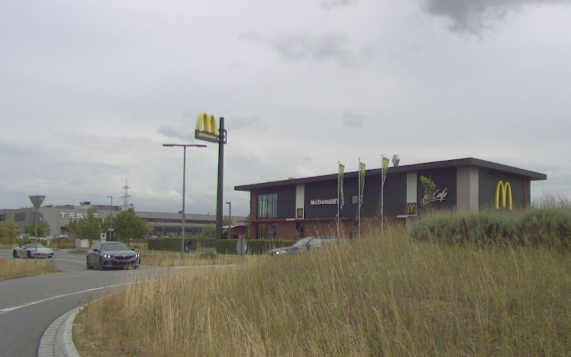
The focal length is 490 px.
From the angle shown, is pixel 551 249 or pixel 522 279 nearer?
pixel 522 279

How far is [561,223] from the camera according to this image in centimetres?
855

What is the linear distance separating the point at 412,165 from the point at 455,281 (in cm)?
4550

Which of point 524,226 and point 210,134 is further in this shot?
point 210,134

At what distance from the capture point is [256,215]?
247 feet

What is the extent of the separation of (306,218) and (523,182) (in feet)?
89.1

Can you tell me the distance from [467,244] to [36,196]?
21.8 metres

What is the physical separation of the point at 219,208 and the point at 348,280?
70.7 meters

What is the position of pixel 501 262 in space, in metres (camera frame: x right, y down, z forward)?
(3.70, 1.40, 8.16)

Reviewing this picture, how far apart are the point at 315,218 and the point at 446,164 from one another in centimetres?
2182

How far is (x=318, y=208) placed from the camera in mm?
63887

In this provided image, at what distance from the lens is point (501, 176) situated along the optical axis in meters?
51.6

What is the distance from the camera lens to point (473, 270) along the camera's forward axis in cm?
750

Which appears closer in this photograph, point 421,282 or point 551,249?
point 421,282

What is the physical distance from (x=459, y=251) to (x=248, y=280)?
4.44 m

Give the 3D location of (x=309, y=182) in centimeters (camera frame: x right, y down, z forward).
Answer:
(316, 54, 6342)

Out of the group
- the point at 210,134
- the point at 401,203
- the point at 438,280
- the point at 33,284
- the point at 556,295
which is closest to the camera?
the point at 556,295

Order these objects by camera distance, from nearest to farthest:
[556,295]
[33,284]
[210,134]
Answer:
[556,295], [33,284], [210,134]

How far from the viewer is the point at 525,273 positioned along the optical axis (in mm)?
7003

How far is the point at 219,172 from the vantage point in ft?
257

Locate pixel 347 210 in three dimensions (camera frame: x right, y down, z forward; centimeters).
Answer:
(773, 375, 6025)

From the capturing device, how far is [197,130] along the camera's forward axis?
249 feet

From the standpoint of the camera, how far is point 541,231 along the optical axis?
29.6ft
